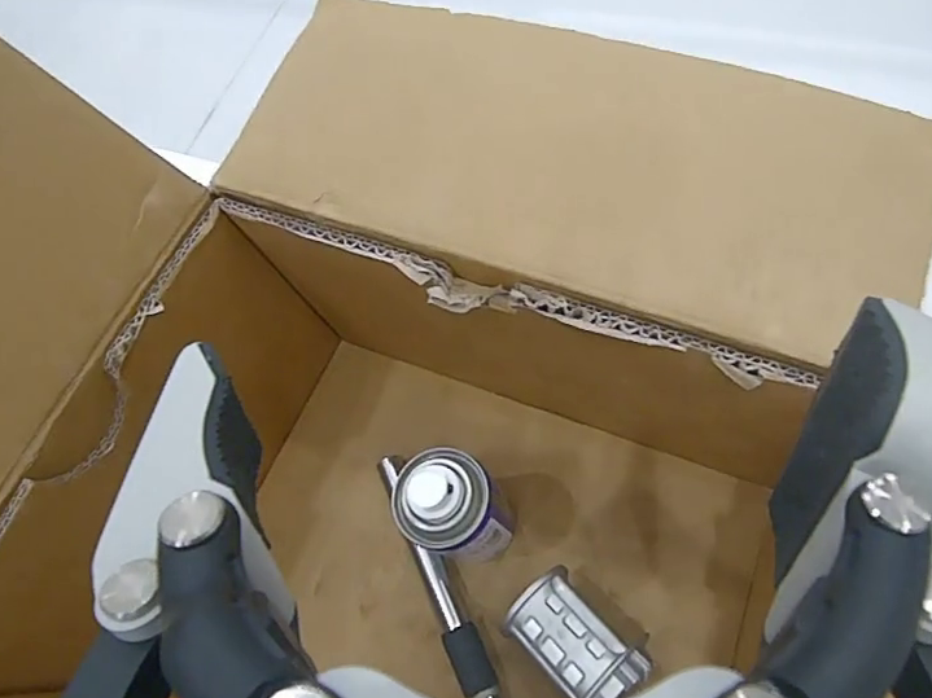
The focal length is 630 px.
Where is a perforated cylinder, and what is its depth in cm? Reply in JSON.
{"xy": [578, 640], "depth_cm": 28.3}
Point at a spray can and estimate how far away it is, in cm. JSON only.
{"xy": [446, 501], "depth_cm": 25.7}
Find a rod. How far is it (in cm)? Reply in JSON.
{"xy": [446, 601], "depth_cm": 31.2}
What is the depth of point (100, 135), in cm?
25.6
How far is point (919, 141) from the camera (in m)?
0.249
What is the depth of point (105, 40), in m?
1.499
